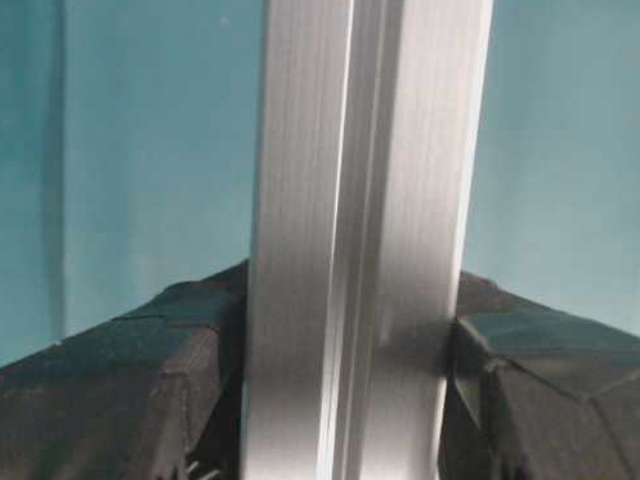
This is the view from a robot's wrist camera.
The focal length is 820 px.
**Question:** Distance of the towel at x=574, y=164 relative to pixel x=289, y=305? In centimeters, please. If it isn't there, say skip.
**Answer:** skip

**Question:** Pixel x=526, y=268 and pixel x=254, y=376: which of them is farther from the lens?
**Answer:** pixel x=526, y=268

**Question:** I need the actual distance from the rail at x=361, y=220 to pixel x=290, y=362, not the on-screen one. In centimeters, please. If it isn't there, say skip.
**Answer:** 2.3 centimetres

